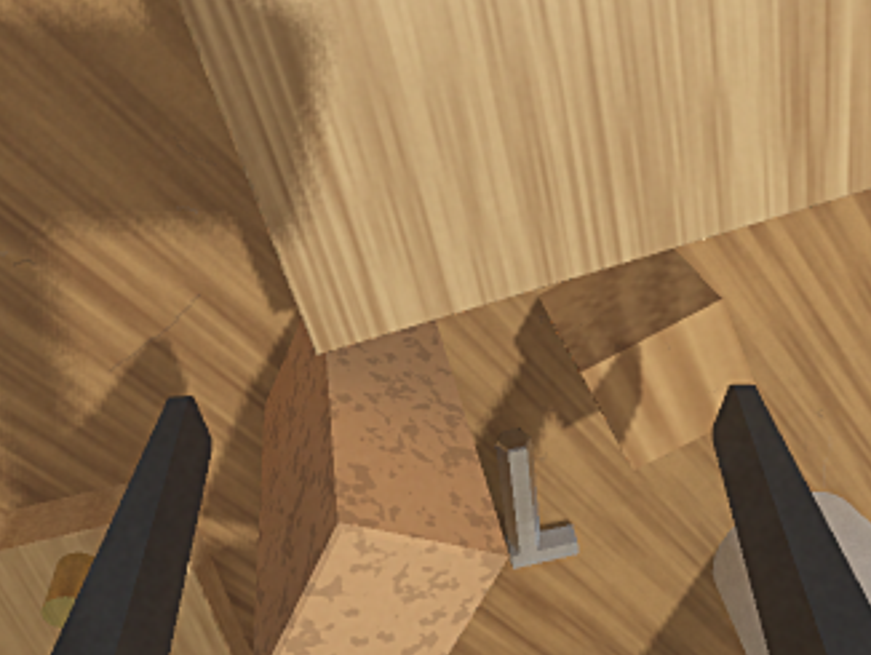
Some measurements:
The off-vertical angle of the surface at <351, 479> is 0 deg.
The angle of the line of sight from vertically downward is 33 deg.
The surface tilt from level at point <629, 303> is 90 deg.
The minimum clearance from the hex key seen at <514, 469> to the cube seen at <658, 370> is 1.9 cm.
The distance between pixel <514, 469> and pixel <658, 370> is 5.6 cm.
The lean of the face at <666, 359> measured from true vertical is 90 deg.
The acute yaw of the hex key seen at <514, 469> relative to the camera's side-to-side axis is 82 deg.
